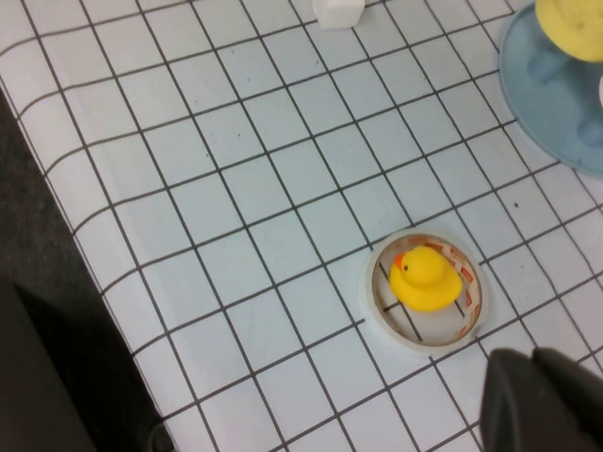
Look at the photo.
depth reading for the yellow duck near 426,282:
38.8 cm.
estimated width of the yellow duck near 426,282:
4.3 cm.
